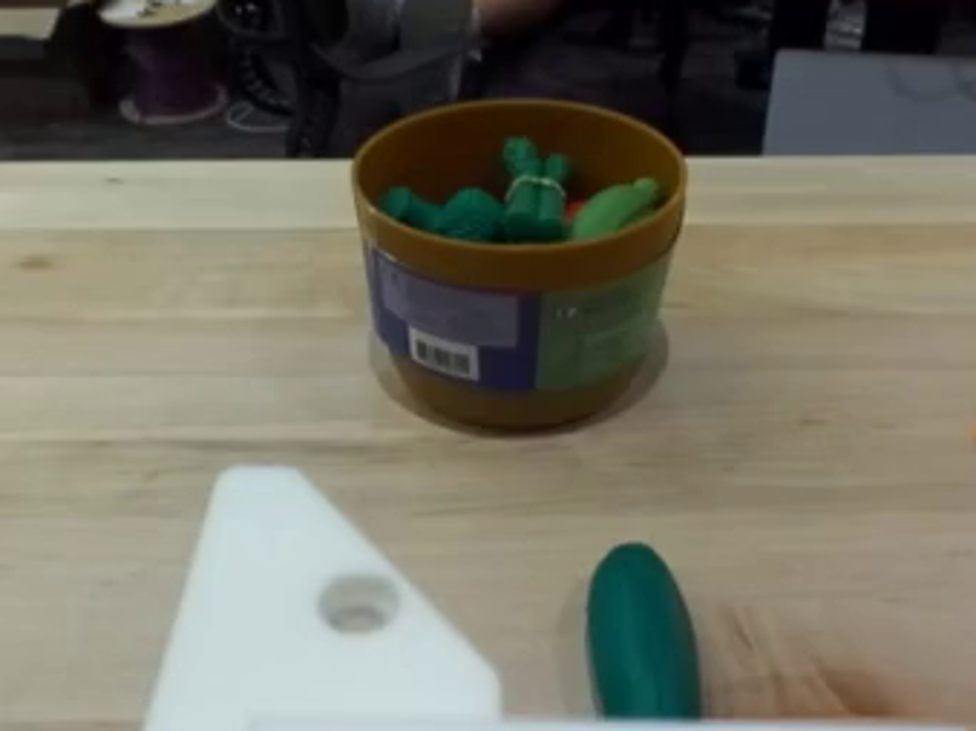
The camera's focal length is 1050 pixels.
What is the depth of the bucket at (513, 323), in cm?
42.5
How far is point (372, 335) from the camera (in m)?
0.512
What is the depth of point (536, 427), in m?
0.454
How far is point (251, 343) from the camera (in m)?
0.508
